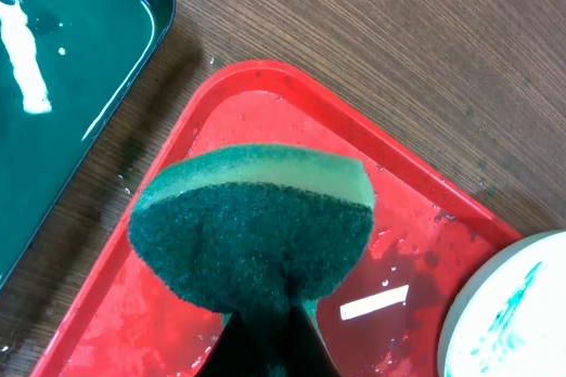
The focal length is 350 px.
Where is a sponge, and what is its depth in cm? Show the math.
Pixel: (251, 223)
Opposite edges: (163, 171), (347, 272)
Size in pixels = √((347 − 163)² + (272 − 171)²) = 210 px
True size ≈ 4.8 cm
Depth = focal length × true size ÷ size in pixels = 350 × 4.8 ÷ 210 = 8.0 cm
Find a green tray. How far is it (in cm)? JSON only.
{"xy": [36, 63], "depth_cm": 17.6}
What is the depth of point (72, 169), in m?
0.187
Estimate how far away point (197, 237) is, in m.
0.077
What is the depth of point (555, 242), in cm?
26.3
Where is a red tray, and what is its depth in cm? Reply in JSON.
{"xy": [134, 337], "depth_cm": 21.0}
